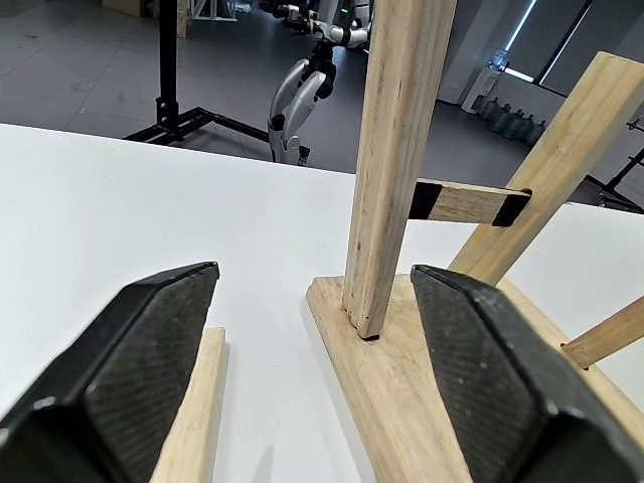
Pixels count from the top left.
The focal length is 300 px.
Operator: What's the camera's distance to the spot at pixel (427,194)?
Robot: about 18.5cm
Operator: How far is the spot at pixel (194,327) from where the picture was taken?
Robot: about 8.3cm
Operator: Between the spot at pixel (261,207) and the spot at pixel (502,233), which is nearer the lens?
Robot: the spot at pixel (502,233)
